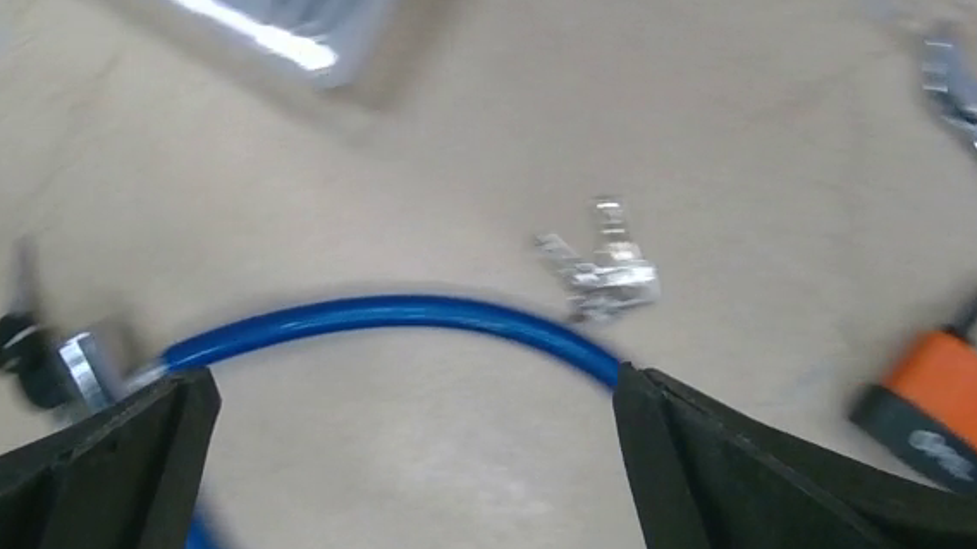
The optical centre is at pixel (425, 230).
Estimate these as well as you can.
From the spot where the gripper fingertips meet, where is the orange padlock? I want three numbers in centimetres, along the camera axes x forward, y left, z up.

(8.9, -17.1, -3.3)

